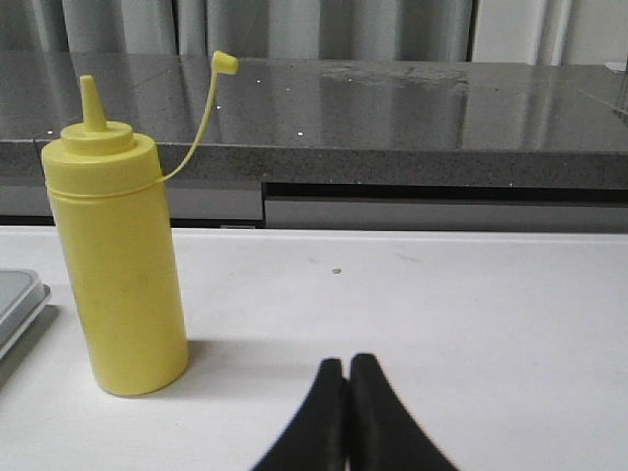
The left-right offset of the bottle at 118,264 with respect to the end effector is 14 centimeters left.
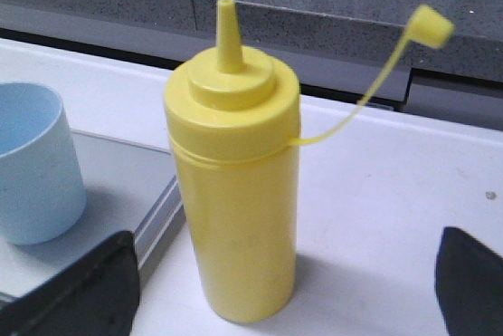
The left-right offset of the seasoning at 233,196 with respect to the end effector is 3 centimeters left.
